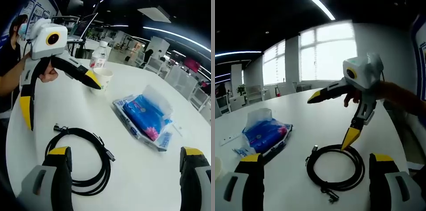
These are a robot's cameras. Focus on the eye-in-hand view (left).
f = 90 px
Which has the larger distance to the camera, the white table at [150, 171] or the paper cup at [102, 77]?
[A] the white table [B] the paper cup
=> B
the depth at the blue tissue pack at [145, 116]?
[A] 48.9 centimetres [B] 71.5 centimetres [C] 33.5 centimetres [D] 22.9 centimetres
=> D
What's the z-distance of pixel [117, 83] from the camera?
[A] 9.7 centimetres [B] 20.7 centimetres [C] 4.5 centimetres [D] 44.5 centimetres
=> D
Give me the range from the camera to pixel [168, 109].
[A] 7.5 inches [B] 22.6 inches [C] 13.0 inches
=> A
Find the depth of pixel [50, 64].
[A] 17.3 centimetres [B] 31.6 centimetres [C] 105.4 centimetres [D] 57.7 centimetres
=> A
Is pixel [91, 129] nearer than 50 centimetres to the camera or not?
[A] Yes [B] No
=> A
